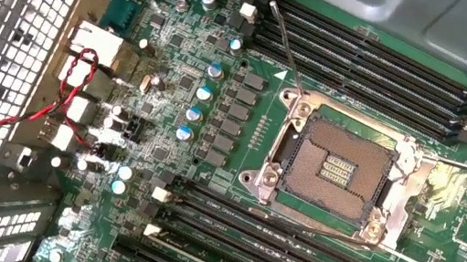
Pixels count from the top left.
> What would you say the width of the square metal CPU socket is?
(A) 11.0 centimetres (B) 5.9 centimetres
(B)
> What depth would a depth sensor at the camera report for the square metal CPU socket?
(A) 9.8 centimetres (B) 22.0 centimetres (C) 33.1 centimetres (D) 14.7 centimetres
(B)
